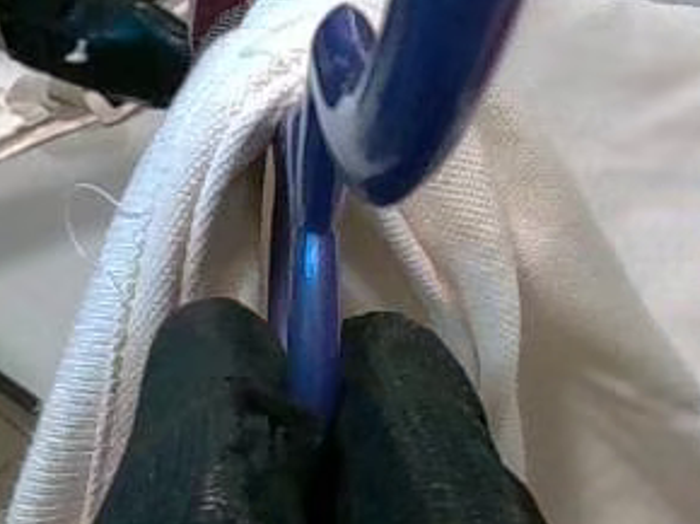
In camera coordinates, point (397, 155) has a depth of 0.062 meters.
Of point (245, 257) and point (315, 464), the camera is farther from point (245, 257).
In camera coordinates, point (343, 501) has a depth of 0.071 meters.
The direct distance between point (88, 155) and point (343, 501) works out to 0.526 meters.
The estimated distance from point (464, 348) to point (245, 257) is 0.027 meters.
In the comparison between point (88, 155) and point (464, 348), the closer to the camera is point (464, 348).
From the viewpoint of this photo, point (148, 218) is 0.102 meters away.
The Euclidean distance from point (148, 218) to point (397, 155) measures 0.047 meters.
